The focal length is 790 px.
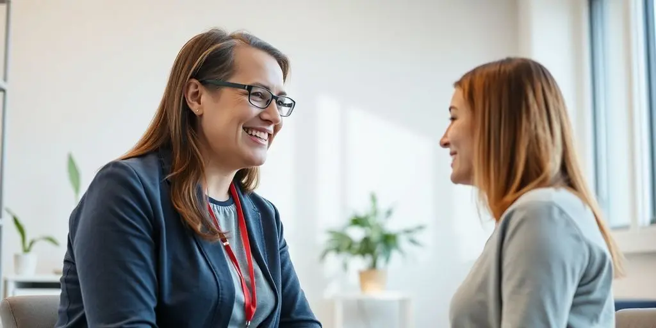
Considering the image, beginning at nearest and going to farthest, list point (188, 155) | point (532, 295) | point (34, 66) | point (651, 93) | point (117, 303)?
point (532, 295) → point (117, 303) → point (188, 155) → point (651, 93) → point (34, 66)

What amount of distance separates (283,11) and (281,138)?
822mm

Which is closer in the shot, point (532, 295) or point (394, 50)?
point (532, 295)

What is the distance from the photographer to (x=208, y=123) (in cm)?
178

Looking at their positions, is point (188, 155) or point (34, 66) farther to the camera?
point (34, 66)

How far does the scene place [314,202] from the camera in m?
4.94

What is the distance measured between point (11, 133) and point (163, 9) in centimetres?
118

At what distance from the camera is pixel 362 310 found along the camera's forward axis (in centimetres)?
488

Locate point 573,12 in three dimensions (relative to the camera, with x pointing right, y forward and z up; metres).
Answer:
(1.46, 4.68, 0.90)

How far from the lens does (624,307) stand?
2.23 m

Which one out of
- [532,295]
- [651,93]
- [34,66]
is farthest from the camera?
[34,66]

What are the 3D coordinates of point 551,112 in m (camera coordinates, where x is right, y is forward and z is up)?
(0.38, 1.32, 0.09)

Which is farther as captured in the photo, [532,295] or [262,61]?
[262,61]

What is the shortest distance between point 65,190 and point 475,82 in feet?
12.5

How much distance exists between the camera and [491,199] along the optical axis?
1351 millimetres

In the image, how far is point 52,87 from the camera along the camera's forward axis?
4.79 metres

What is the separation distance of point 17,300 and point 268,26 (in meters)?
3.64

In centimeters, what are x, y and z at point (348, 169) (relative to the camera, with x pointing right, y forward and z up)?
(13, 501, -3)

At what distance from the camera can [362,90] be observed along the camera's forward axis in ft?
16.6

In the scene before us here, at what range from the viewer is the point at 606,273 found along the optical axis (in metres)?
1.24

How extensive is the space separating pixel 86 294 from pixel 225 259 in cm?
32

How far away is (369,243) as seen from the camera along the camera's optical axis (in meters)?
4.54

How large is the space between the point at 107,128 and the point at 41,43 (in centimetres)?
66
